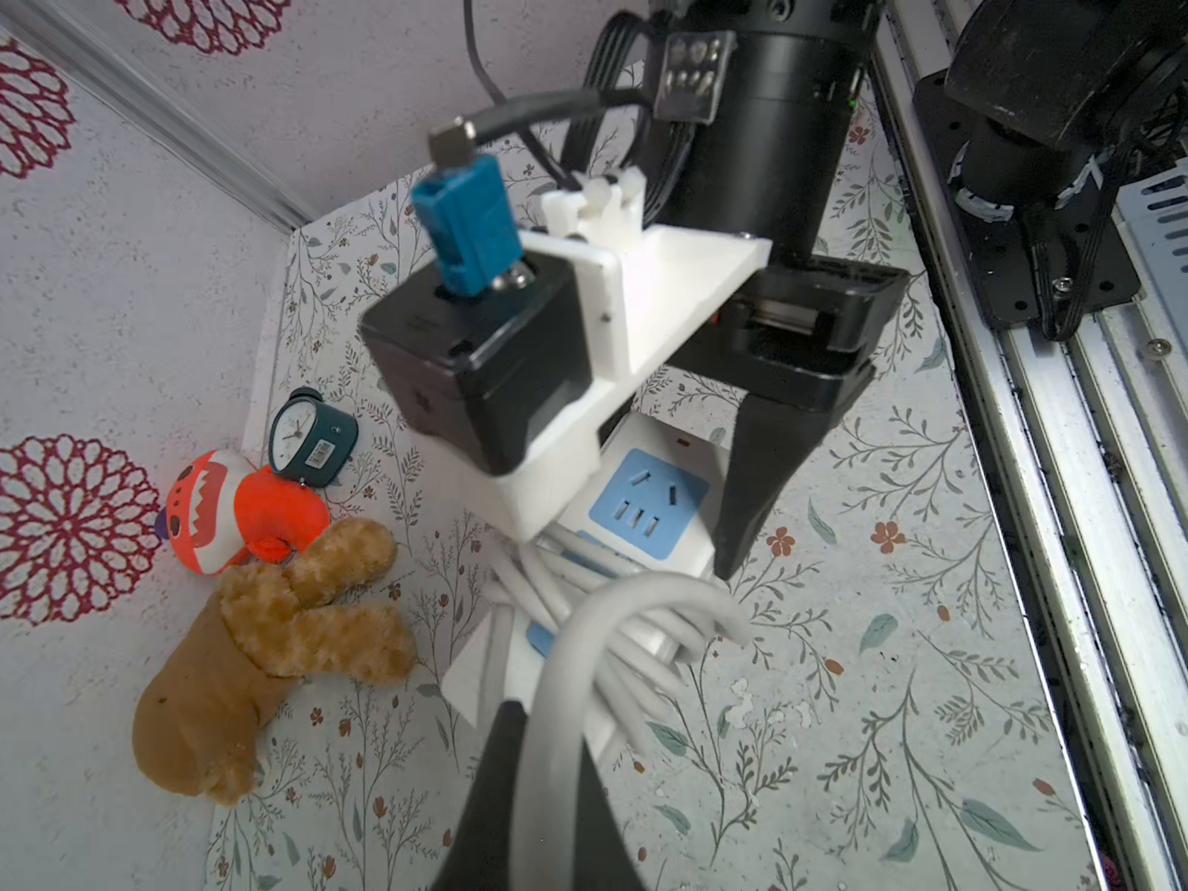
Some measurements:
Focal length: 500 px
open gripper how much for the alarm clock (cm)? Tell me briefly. For the alarm clock, the width is 9.4 cm.
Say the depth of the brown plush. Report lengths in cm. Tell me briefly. The depth of the brown plush is 43.0 cm.
